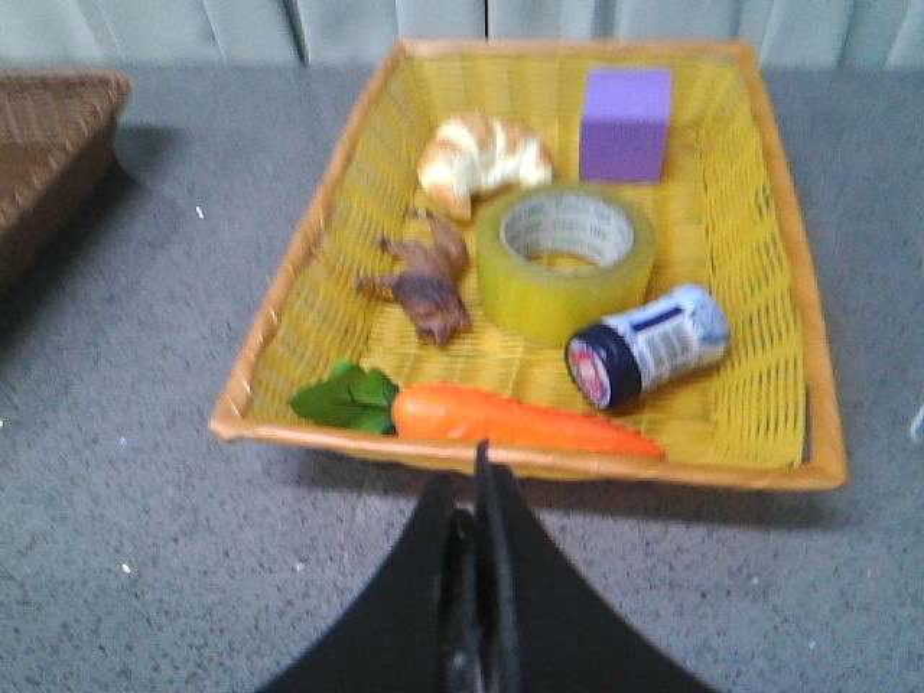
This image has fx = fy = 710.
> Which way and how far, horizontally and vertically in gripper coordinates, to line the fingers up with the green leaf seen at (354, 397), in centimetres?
The in-plane displacement from the gripper axis to the green leaf seen at (354, 397) amounts to 5.8 centimetres left and 9.1 centimetres down.
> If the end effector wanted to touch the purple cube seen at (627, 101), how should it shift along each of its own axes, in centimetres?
Measured from the fingertips in the gripper's own frame, the purple cube seen at (627, 101) lies 11.3 centimetres right, 4.5 centimetres up and 42.8 centimetres forward.
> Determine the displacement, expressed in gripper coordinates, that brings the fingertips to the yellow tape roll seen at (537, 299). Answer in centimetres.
Move 4.1 centimetres right, 5.6 centimetres down and 29.1 centimetres forward.
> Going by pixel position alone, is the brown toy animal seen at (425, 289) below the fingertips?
No.
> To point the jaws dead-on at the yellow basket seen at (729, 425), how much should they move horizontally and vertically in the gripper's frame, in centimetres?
To center the yellow basket seen at (729, 425) on the tool axis, the gripper moves 13.8 centimetres right and 10.8 centimetres down.
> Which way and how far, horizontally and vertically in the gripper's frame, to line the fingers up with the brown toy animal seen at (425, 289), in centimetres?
The sideways and vertical offset from the gripper's axis to the brown toy animal seen at (425, 289) is 2.5 centimetres left and 5.8 centimetres down.
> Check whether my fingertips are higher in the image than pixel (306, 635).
Yes.
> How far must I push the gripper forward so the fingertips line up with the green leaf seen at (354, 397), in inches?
9.2 inches ahead.
